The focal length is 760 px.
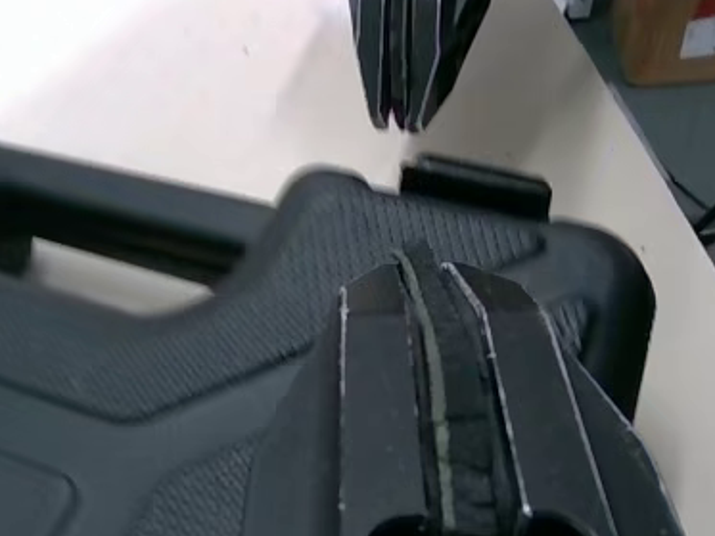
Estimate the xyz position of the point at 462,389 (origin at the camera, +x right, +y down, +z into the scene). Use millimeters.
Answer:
(9, 11, 65)

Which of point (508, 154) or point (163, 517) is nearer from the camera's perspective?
point (163, 517)

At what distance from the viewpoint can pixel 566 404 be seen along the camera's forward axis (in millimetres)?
64

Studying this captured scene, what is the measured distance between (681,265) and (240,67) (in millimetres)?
203

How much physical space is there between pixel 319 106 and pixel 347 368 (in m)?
0.248

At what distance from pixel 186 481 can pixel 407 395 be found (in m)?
0.059

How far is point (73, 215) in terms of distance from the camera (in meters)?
0.182

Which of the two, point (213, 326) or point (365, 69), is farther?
point (365, 69)

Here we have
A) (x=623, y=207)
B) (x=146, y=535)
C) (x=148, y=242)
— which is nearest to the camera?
(x=146, y=535)

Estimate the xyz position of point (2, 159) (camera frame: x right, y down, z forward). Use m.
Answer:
(-0.088, -0.026, 0.194)

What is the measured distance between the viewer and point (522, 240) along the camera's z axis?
13.3cm

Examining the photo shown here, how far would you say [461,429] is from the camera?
0.062 metres

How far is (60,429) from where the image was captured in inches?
4.82

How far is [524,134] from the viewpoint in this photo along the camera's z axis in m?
0.273

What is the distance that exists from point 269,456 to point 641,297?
0.088 metres

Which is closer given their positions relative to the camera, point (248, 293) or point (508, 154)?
point (248, 293)

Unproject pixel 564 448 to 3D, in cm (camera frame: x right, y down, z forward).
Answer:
(1.7, 1.5, 6.0)

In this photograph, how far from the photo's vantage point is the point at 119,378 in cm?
12.7

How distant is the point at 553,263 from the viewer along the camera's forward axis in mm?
130

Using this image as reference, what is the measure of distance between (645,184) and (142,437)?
192mm

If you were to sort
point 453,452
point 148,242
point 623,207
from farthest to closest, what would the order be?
point 623,207, point 148,242, point 453,452

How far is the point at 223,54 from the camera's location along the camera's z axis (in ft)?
1.128
